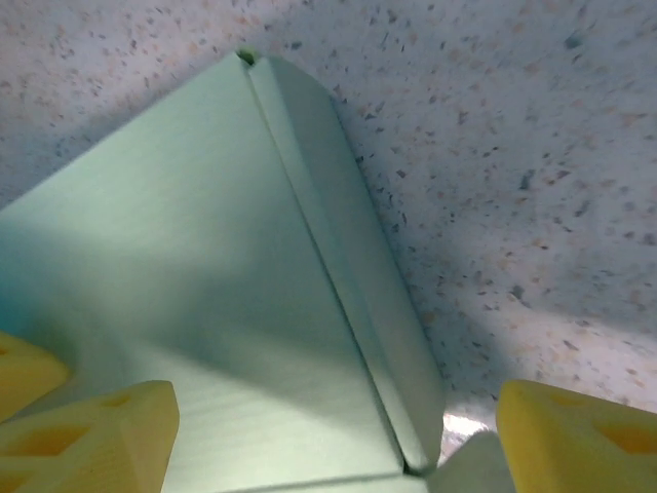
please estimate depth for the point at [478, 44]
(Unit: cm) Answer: Maybe 10.9 cm.
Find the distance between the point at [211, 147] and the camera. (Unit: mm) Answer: 95 mm, roughly.
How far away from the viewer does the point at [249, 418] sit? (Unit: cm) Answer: 10.5 cm.
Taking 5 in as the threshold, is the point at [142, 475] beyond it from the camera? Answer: no
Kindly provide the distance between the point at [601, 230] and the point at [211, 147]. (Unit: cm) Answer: roughly 10.4 cm
